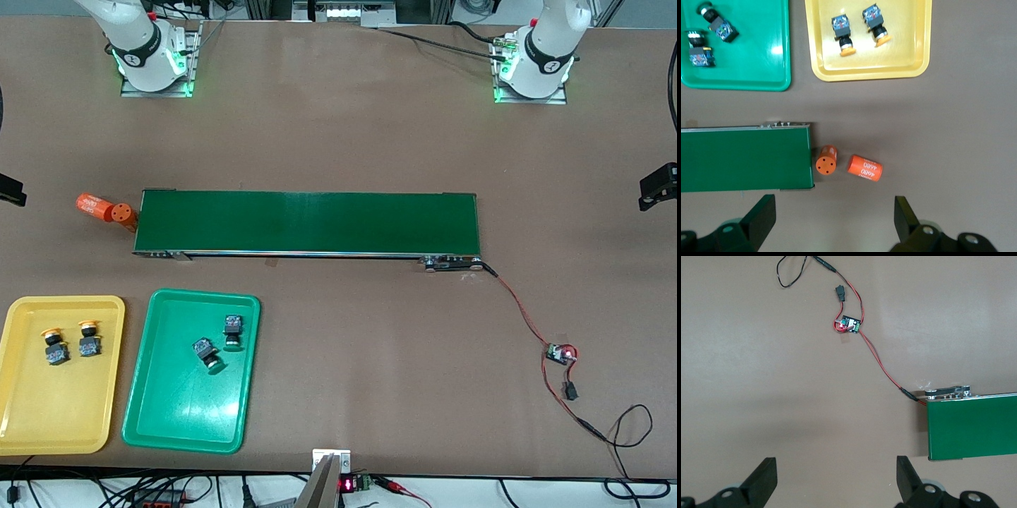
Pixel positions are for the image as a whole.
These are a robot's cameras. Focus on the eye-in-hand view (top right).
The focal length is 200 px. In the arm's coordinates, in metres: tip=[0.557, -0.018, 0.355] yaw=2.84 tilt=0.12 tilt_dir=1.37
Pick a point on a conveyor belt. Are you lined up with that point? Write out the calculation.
Conveyor belt: pixel (743, 157)
Going straight down, the gripper lands at: (842, 118)
Gap right in the picture: about -0.226 m
Gap up in the picture: about -0.075 m
Picture right, in the arm's axes = (cos(yaw), sin(yaw)) = (cos(2.84), sin(2.84)) = (-0.955, 0.297)
Picture up, in the arm's axes = (-sin(yaw), cos(yaw)) = (-0.297, -0.955)
Move = gap right * picture right + gap up * picture up = -0.226 * (-0.955, 0.297) + (-0.075) * (-0.297, -0.955) = (0.238, 0.005) m
Goal = tip + move = (0.557, -0.018) + (0.238, 0.005) = (0.795, -0.013) m
Distance to move = sqrt(0.238^2 + 0.005^2) = 0.238 m
Lined up (within 0.02 m)? 0.238 >= 0.02, so no
